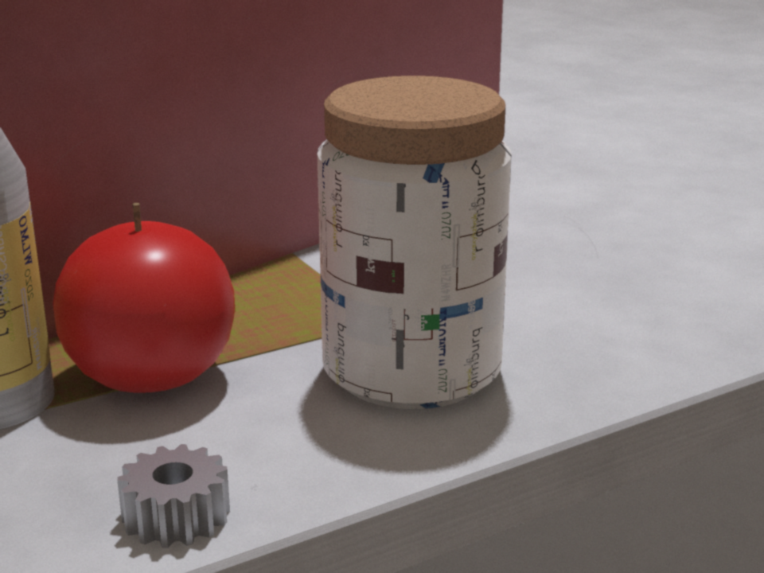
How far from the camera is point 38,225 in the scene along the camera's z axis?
0.467 meters

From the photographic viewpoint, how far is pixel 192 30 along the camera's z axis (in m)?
0.491

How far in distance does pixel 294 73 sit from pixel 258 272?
9.3cm

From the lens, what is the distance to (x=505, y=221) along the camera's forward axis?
424 millimetres

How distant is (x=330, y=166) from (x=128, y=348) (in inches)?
3.75

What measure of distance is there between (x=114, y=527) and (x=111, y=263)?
0.096m

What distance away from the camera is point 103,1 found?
458mm

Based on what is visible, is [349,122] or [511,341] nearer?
[349,122]

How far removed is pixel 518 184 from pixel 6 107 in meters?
0.310

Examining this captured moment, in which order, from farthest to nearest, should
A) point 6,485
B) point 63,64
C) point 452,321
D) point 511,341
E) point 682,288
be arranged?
point 682,288 → point 511,341 → point 63,64 → point 452,321 → point 6,485

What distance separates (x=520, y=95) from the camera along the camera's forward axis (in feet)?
2.737

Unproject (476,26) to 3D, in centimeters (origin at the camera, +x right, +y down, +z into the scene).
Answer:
(4.9, -13.5, 61.5)

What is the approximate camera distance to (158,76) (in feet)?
1.595

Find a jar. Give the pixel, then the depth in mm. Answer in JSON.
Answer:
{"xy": [413, 239], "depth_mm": 402}

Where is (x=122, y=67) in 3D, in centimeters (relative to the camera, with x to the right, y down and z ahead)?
(-10.4, -8.8, 47.3)

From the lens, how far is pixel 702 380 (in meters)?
0.455

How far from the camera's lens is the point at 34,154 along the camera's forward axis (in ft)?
1.498

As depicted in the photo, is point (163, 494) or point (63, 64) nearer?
point (163, 494)
